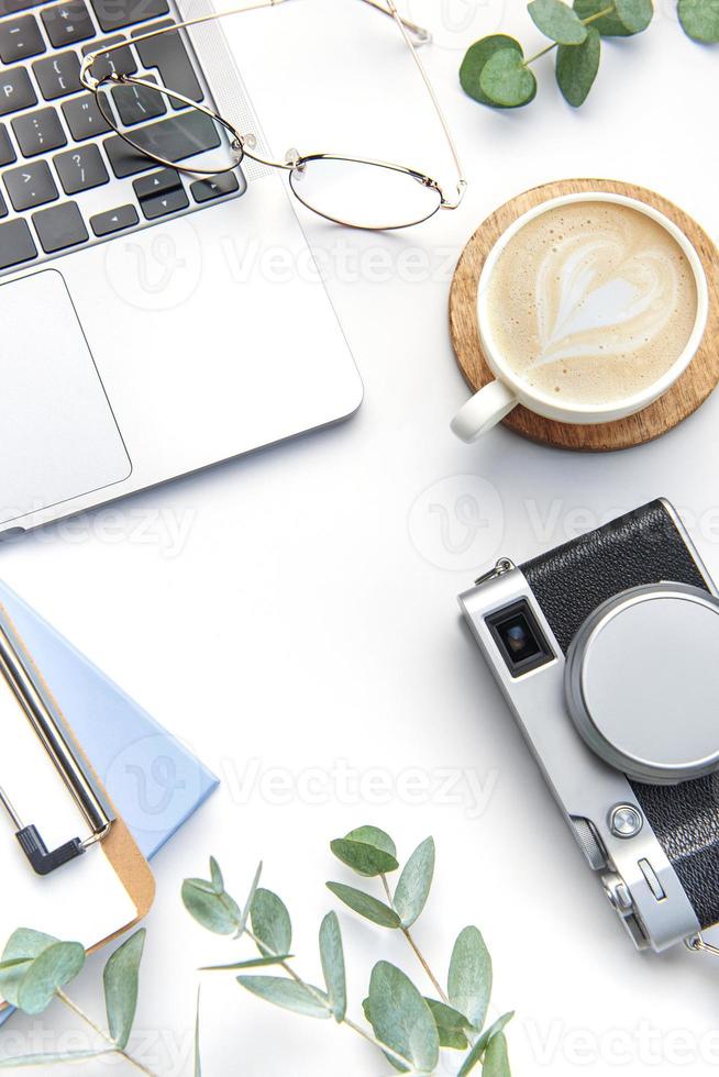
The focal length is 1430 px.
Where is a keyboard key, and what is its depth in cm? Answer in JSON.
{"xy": [163, 142], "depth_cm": 49.3}
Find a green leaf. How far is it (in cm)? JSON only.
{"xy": [123, 987], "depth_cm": 46.4}
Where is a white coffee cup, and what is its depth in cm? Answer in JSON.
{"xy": [531, 396], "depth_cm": 46.8}
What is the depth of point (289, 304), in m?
0.500
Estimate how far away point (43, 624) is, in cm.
49.8
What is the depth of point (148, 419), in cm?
49.6
